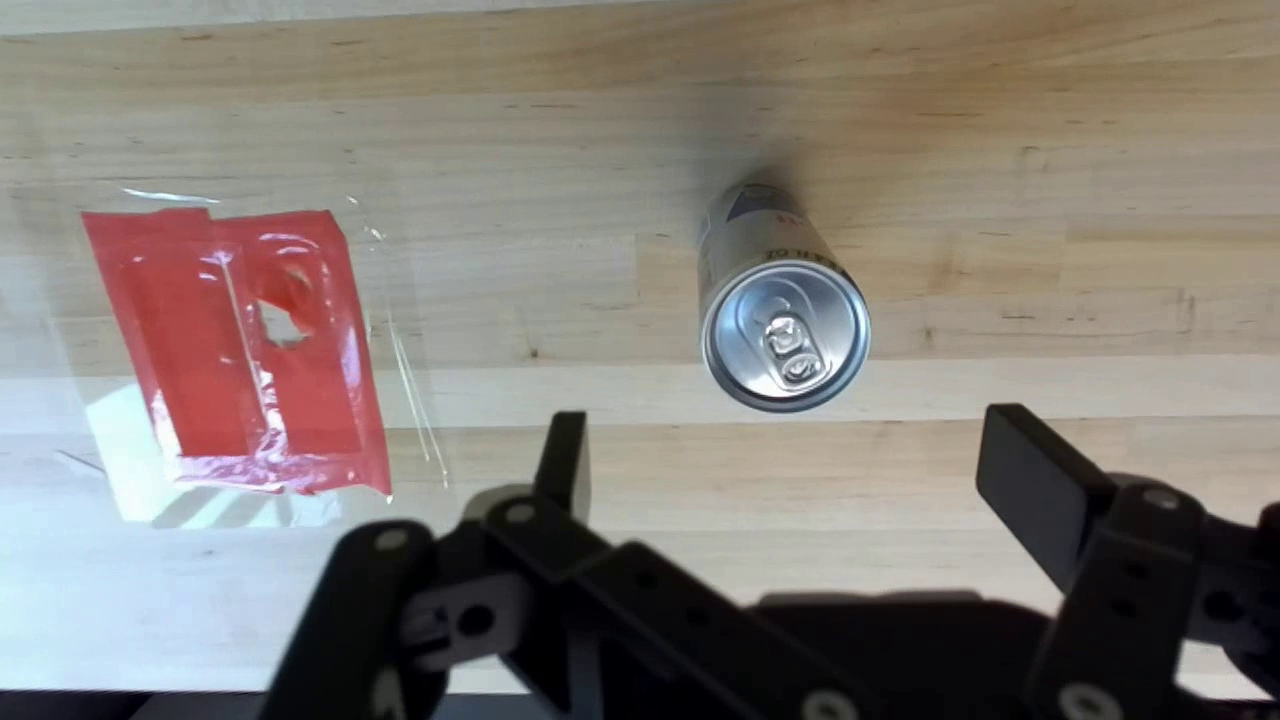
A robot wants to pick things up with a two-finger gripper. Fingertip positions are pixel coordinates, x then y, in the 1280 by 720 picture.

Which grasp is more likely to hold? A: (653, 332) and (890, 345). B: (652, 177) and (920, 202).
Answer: A

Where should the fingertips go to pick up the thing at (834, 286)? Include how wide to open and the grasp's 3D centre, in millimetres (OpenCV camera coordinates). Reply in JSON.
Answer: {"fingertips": [[673, 342], [879, 269]], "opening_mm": 74, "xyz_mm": [43, -16, 250]}

